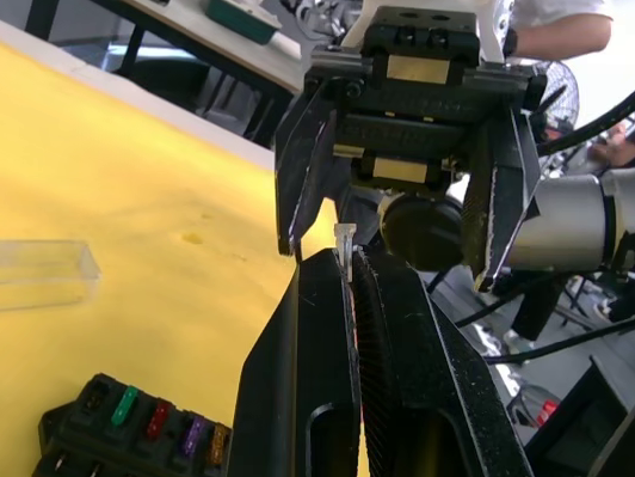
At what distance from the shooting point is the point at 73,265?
31.1 cm

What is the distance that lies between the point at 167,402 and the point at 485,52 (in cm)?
20.0

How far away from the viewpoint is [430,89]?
5.91 inches

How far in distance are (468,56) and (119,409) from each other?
0.655 feet

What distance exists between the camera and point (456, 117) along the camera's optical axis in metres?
0.15

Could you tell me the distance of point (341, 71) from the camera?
15.1cm

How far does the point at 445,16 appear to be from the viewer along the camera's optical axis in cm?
15.1

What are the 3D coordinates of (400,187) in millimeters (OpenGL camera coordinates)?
(35, 22, -199)

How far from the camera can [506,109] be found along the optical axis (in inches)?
5.69

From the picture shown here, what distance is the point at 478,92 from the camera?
0.487 ft

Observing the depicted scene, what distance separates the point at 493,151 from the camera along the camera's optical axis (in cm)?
13.1

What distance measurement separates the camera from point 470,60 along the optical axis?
0.14 meters

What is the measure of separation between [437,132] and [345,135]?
32mm

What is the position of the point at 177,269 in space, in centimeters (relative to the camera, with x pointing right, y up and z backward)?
(-11.0, -2.4, -36.6)

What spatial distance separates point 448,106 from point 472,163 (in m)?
0.02

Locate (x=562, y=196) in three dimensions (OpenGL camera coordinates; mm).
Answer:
(164, 28, -317)

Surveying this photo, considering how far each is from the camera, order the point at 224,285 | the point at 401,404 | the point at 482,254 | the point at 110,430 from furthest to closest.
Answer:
the point at 224,285, the point at 110,430, the point at 482,254, the point at 401,404

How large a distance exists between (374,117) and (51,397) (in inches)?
8.27

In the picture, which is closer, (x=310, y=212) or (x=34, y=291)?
(x=310, y=212)

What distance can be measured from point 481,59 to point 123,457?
0.21 m

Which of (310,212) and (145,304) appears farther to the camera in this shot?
(145,304)

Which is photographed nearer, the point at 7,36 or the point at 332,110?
the point at 332,110

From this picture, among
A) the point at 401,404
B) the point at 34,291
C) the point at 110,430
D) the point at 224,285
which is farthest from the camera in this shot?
the point at 224,285
